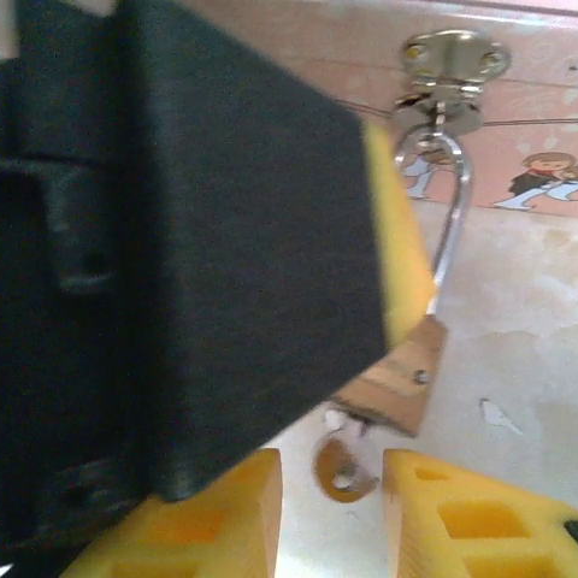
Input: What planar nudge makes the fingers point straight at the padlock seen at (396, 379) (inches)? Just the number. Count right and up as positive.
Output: (0.5, 0.6)
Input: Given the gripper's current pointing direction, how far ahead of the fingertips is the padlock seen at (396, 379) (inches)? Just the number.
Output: 0.4
